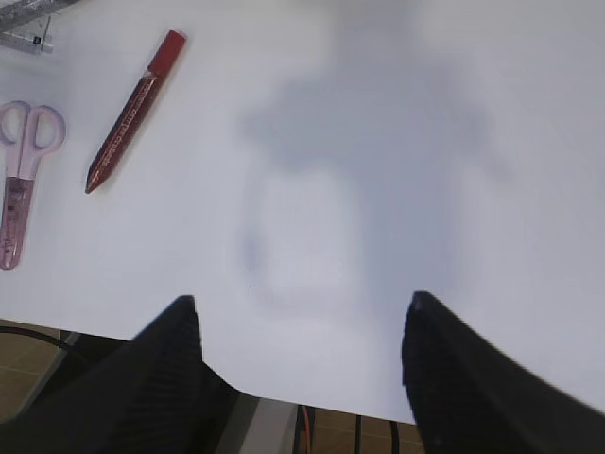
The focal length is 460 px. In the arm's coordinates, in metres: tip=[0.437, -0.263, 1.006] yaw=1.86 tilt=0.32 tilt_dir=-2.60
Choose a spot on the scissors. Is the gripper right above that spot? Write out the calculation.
Scissors: pixel (24, 151)
Where the gripper would land: (318, 211)
Error right in the image ≈ -0.215 m
Error up in the image ≈ 0.041 m
Image right, in the arm's axes = (cos(yaw), sin(yaw)) = (cos(1.86), sin(1.86)) = (-0.285, 0.958)
Image up, in the arm's axes = (-sin(yaw), cos(yaw)) = (-0.958, -0.285)
Move = error right × image right + error up × image up = -0.215 × (-0.285, 0.958) + 0.041 × (-0.958, -0.285) = (0.022, -0.218) m
Goal = tip + move = (0.437, -0.263) + (0.022, -0.218) = (0.459, -0.481) m
Length of the move = √(0.022² + (-0.218)²) = 0.219 m
Lined up (within 0.02 m)? 0.219 ≥ 0.02, so no
